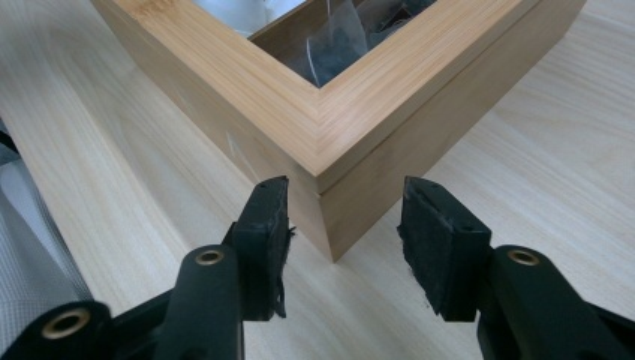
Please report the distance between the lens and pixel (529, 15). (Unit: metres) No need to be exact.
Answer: 0.14
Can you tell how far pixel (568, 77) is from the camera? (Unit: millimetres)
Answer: 209
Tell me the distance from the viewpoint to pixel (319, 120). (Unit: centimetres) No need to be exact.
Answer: 10
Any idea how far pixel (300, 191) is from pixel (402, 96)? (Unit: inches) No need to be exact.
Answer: 2
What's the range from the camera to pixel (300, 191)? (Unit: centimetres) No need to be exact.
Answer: 11
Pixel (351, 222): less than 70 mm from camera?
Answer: No.
